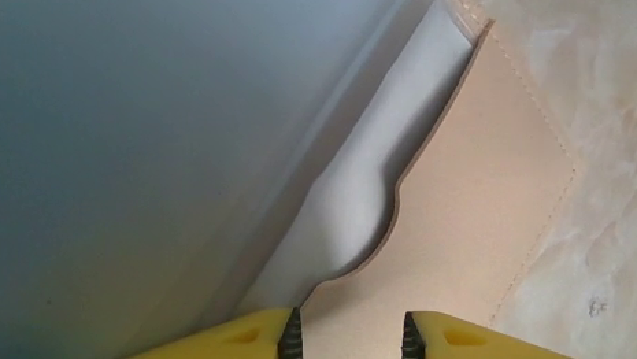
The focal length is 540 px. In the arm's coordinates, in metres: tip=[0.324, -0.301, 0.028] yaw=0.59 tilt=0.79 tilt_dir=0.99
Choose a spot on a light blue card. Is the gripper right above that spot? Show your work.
Light blue card: at (125, 80)
Spot straight below the gripper: (311, 311)
Gap right in the picture ≈ -0.032 m
Gap up in the picture ≈ 0.044 m
Picture right, in the arm's axes = (cos(yaw), sin(yaw)) = (cos(0.59), sin(0.59)) = (0.831, 0.556)
Picture up, in the arm's axes = (-sin(yaw), cos(yaw)) = (-0.556, 0.831)
Move = gap right * picture right + gap up * picture up = -0.032 * (0.831, 0.556) + 0.044 * (-0.556, 0.831) = (-0.051, 0.019) m
Target = tip + move = (0.324, -0.301) + (-0.051, 0.019) = (0.273, -0.282) m
Distance to move = sqrt((-0.051)^2 + 0.019^2) = 0.054 m
Lined up (within 0.02 m)? 0.054 >= 0.02, so no
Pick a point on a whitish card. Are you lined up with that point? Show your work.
Whitish card: at (371, 162)
Spot straight below the gripper: (311, 311)
Gap right in the picture ≈ 0.014 m
Gap up in the picture ≈ 0.027 m
Picture right, in the arm's axes = (cos(yaw), sin(yaw)) = (cos(0.59), sin(0.59)) = (0.831, 0.556)
Picture up, in the arm's axes = (-sin(yaw), cos(yaw)) = (-0.556, 0.831)
Move = gap right * picture right + gap up * picture up = 0.014 * (0.831, 0.556) + 0.027 * (-0.556, 0.831) = (-0.003, 0.030) m
Target = tip + move = (0.324, -0.301) + (-0.003, 0.030) = (0.321, -0.271) m
Distance to move = sqrt((-0.003)^2 + 0.030^2) = 0.030 m
Lined up (within 0.02 m)? 0.030 >= 0.02, so no
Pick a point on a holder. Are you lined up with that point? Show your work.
Holder: at (467, 217)
Spot straight below the gripper: (311, 311)
Gap right in the picture ≈ 0.047 m
Gap up in the picture ≈ 0.009 m
Picture right, in the arm's axes = (cos(yaw), sin(yaw)) = (cos(0.59), sin(0.59)) = (0.831, 0.556)
Picture up, in the arm's axes = (-sin(yaw), cos(yaw)) = (-0.556, 0.831)
Move = gap right * picture right + gap up * picture up = 0.047 * (0.831, 0.556) + 0.009 * (-0.556, 0.831) = (0.034, 0.034) m
Target = tip + move = (0.324, -0.301) + (0.034, 0.034) = (0.358, -0.267) m
Distance to move = sqrt(0.034^2 + 0.034^2) = 0.048 m
Lined up (within 0.02 m)? 0.048 >= 0.02, so no
